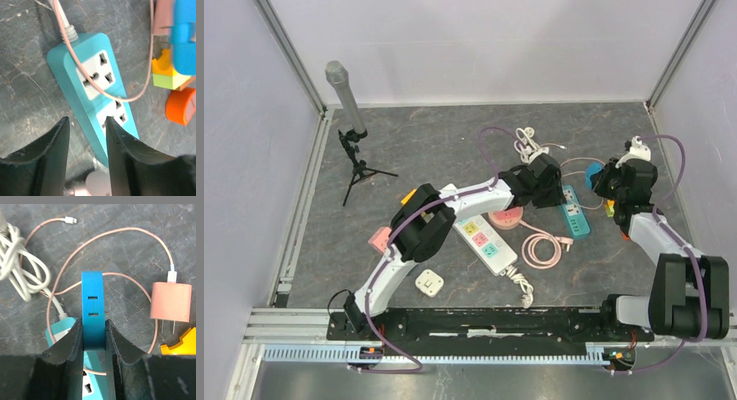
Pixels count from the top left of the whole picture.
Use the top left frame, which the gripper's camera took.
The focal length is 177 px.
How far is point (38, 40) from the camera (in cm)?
14.6
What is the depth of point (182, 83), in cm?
23.8
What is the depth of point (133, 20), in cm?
20.2
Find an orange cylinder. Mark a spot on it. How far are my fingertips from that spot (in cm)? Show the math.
Where the fingertips would meet: pixel (87, 120), depth: about 14.9 cm
Orange cylinder: pixel (183, 105), depth: about 26.4 cm
Ahead = object depth - fingertip depth = 26.4 - 14.9 = 11.5 cm
Right of the fingertips: about 14.4 cm
Down from the fingertips: about -0.8 cm
Straight-line distance = sqrt(ahead^2 + right^2 + down^2) = sqrt(11.5^2 + 14.4^2 + (-0.8)^2) = 18.4 cm
